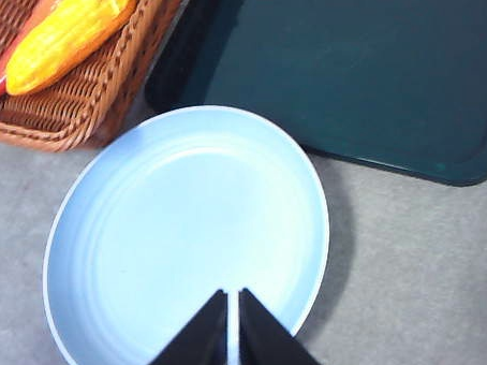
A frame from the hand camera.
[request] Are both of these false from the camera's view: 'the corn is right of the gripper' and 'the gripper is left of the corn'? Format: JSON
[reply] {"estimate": "yes"}
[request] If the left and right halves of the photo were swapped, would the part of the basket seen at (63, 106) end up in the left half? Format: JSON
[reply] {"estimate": "no"}
